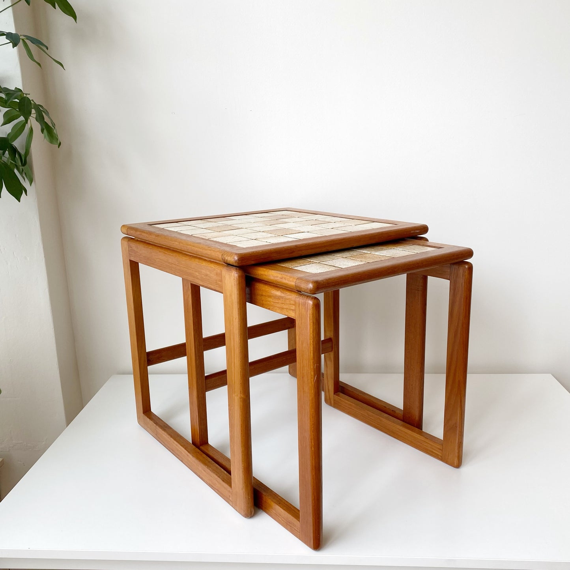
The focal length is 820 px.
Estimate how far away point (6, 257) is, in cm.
185.3
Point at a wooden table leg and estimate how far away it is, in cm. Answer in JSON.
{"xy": [309, 418], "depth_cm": 130.9}
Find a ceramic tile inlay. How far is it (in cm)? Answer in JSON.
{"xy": [269, 227], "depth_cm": 161.7}
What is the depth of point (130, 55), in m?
1.910
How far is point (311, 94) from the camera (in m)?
1.931
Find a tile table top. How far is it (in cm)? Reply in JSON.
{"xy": [269, 233], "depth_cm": 153.6}
